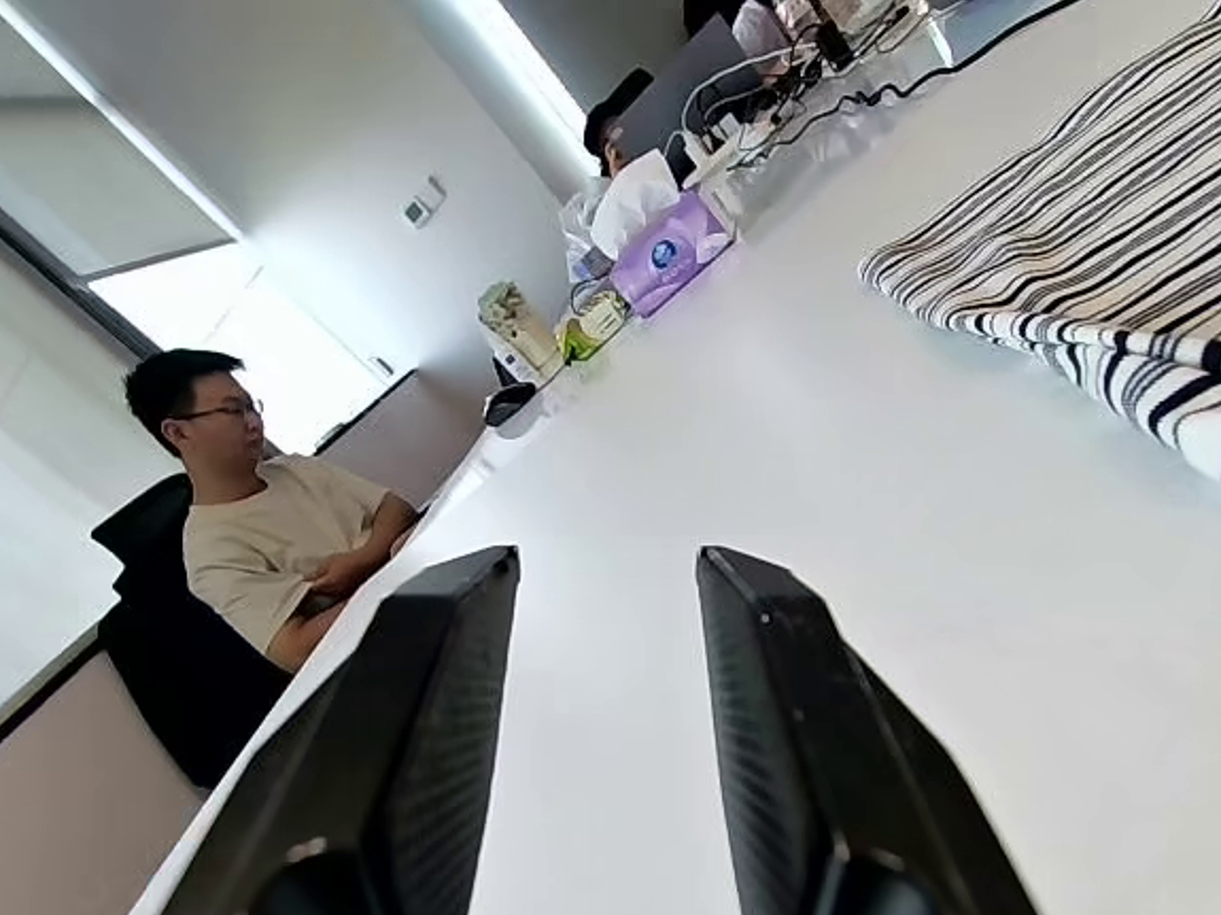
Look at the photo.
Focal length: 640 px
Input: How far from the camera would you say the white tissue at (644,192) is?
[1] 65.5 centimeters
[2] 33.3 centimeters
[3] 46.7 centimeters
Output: 1
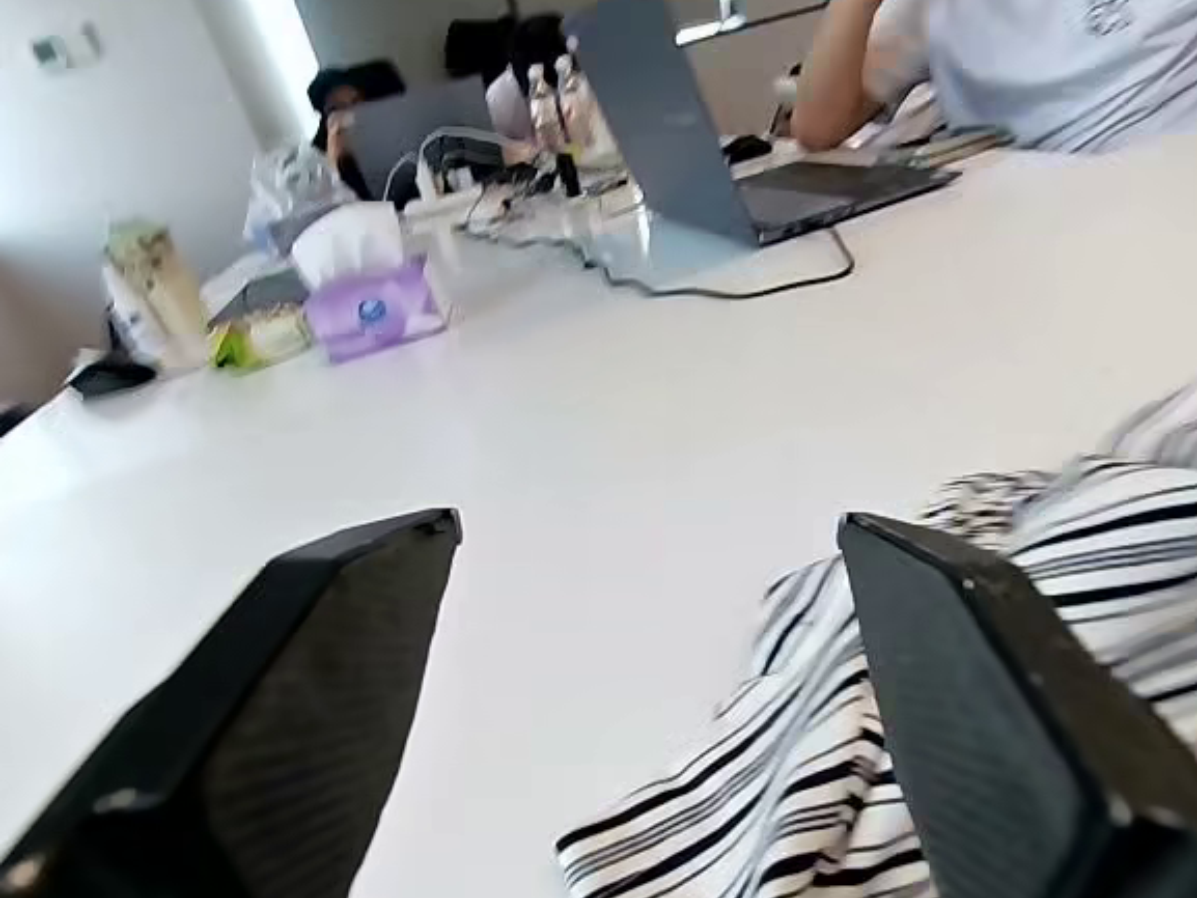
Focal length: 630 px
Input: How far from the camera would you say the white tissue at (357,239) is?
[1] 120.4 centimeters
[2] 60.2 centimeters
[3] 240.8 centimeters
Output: 2
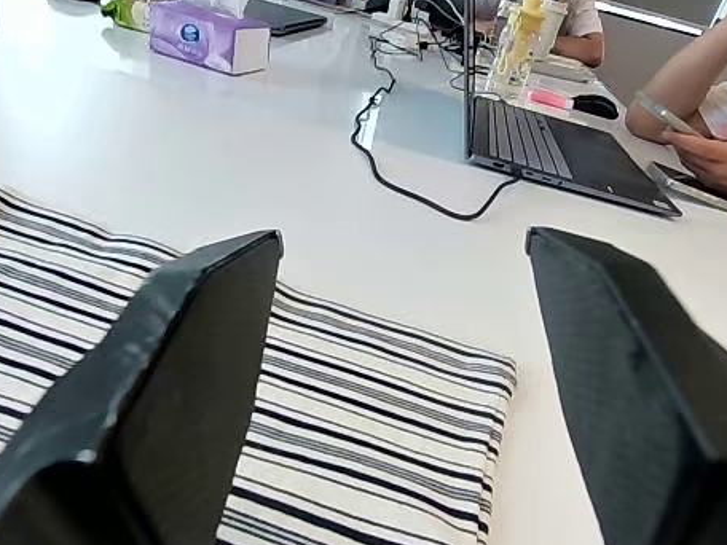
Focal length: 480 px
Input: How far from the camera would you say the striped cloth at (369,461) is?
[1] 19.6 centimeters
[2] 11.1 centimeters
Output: 1
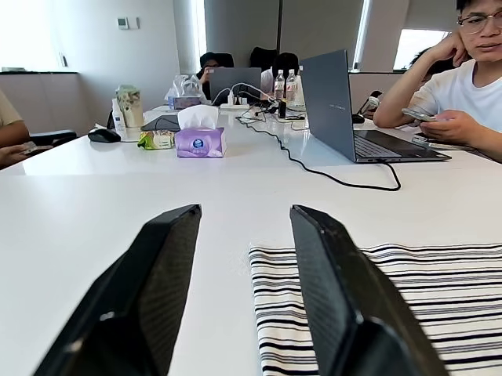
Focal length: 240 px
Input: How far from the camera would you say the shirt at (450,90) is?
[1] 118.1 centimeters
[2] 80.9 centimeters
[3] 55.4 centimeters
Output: 2
